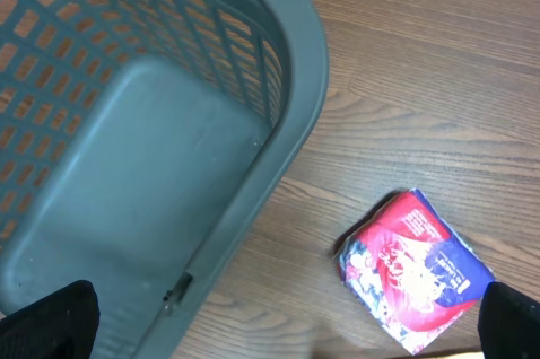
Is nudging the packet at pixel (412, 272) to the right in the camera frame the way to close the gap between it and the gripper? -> no
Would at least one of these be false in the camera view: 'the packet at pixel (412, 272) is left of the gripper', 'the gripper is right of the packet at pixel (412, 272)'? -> yes
